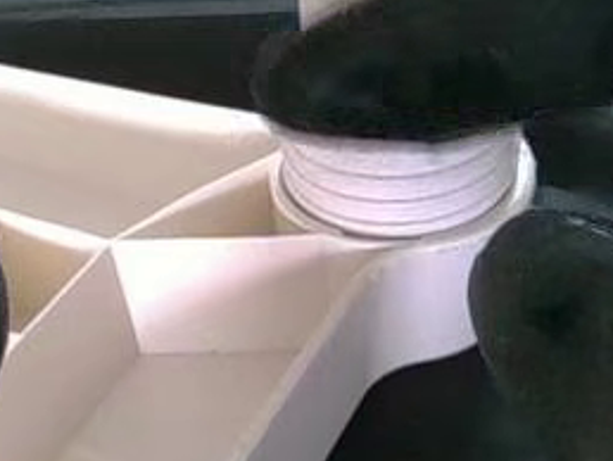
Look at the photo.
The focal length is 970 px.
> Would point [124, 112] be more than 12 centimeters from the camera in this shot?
Yes.
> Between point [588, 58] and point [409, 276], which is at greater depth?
Point [409, 276].
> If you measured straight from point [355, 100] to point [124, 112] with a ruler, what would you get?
10.5 centimeters.
